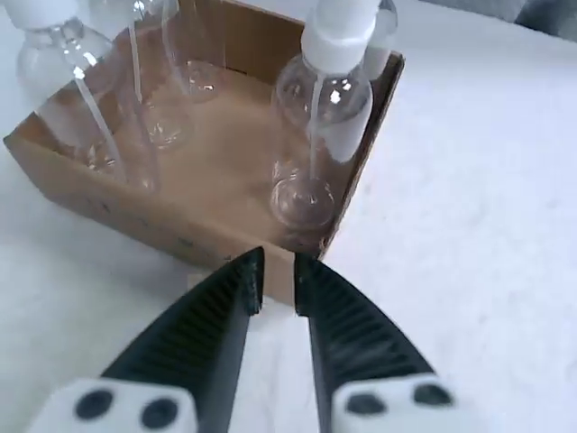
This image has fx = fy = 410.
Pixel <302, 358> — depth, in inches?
7.8 inches
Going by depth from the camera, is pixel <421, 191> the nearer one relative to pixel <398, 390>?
no
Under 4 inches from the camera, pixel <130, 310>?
no
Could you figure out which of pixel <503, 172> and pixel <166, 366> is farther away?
pixel <503, 172>
